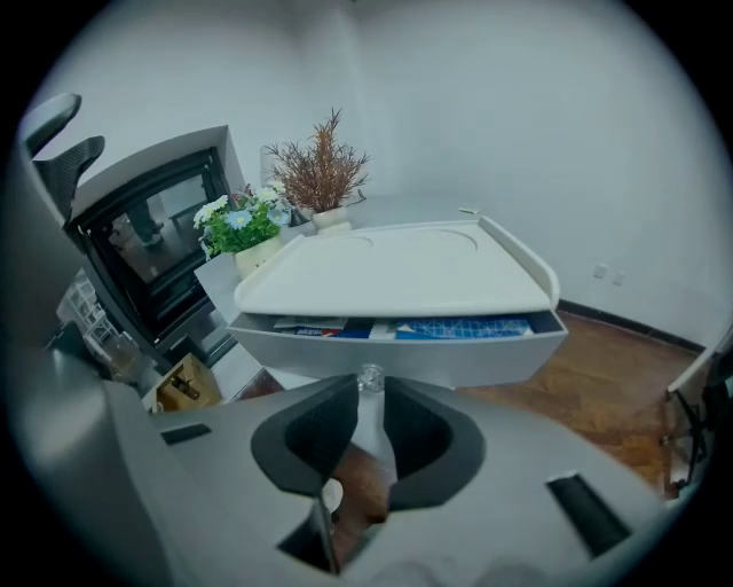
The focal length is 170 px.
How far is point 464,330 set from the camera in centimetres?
10.5

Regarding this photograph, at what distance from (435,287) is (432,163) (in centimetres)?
112.8

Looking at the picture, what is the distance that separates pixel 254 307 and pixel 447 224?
8.51 inches

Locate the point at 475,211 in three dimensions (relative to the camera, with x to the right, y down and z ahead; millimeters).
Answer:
(324, -238, 447)

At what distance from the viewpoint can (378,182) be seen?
1051 millimetres

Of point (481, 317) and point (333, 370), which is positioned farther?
point (333, 370)

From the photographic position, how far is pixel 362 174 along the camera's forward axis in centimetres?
98.9

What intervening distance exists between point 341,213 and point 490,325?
389 mm

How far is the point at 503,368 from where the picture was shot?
0.315 feet

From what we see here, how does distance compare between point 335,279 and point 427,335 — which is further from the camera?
point 335,279

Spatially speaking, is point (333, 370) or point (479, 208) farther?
point (479, 208)

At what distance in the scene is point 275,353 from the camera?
131mm

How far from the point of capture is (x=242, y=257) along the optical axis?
26.8 centimetres

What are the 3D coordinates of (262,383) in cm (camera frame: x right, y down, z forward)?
(-63.1, 55.7, 85.6)

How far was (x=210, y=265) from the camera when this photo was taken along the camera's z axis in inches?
21.80

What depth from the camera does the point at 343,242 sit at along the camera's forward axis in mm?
192

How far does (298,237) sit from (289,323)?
5.01 inches

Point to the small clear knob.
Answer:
[369,376]
